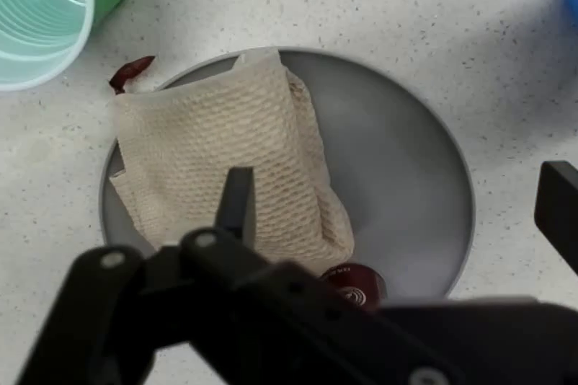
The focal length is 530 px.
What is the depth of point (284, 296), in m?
0.088
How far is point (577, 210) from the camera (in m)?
0.137
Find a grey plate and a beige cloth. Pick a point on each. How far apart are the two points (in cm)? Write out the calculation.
Grey plate: pixel (396, 165), depth ≈ 36.6 cm
Beige cloth: pixel (210, 125), depth ≈ 28.2 cm
Offset in the image plane ≈ 11.9 cm
Depth offset = 36.6 - 28.2 = 8.4 cm
Distance = √(offset in the image plane² + depth offset²) = √(11.9² + 8.4²) = 14.6 cm
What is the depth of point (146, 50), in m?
0.344
